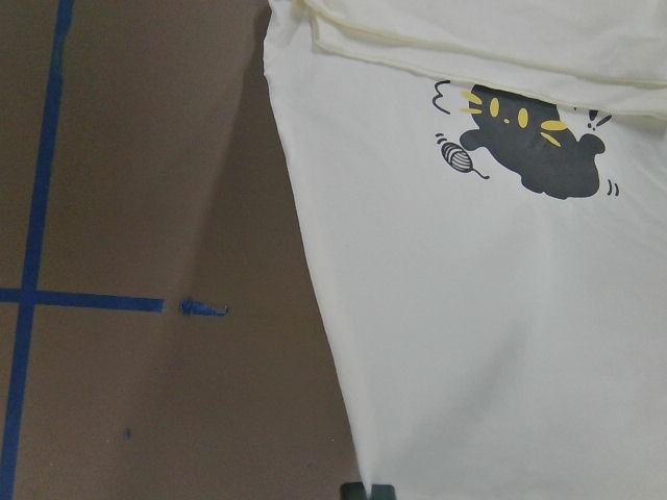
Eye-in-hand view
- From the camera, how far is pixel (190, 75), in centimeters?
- 37.1 cm.
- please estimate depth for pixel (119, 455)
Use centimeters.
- 34.1 cm.
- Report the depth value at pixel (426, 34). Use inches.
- 15.4 in.
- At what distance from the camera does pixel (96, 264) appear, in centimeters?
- 34.7 cm.
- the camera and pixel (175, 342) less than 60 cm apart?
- Yes.
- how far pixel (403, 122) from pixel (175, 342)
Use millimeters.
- 239 mm.
